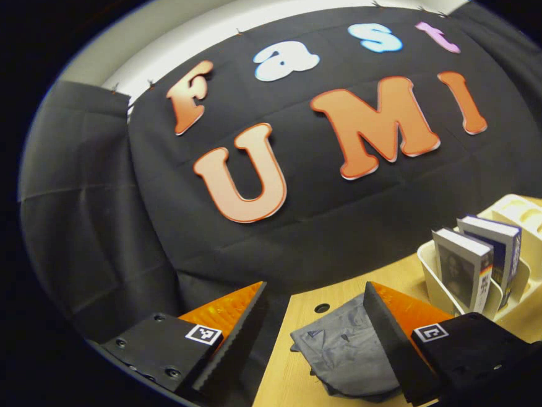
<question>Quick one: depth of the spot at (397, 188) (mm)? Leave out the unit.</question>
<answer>515</answer>
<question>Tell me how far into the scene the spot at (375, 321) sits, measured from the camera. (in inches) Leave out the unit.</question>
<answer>3.7</answer>
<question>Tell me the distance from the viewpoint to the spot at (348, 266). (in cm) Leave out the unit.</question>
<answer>64.5</answer>
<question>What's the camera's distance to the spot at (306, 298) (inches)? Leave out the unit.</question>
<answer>26.9</answer>
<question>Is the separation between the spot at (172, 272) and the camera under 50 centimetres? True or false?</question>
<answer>False</answer>
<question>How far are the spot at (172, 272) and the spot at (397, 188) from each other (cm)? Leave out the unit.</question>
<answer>93.4</answer>
